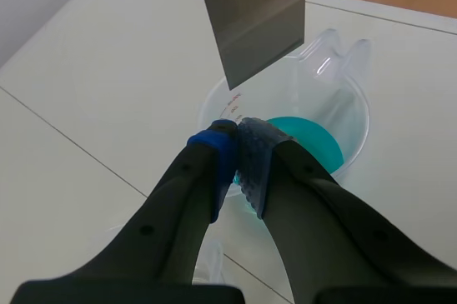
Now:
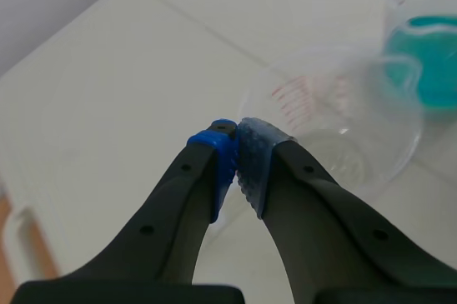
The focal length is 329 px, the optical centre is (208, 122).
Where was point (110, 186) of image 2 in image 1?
out of view
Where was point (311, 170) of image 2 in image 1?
on the gripper
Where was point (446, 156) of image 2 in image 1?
hidden
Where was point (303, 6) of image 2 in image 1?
[165, 105]
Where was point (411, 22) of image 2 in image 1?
hidden
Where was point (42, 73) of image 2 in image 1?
out of view
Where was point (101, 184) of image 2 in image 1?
out of view
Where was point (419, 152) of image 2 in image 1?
[280, 281]
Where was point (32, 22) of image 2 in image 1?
out of view
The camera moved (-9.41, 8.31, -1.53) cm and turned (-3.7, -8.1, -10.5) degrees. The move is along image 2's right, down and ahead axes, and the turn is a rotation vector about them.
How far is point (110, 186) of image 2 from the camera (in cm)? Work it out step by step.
In image 1: out of view, so can't triangulate
Depth by eye: about 30.6 cm
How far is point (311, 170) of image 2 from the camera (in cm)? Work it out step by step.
In image 1: it moves with the camera, so can't triangulate
Depth by eye: about 9.2 cm
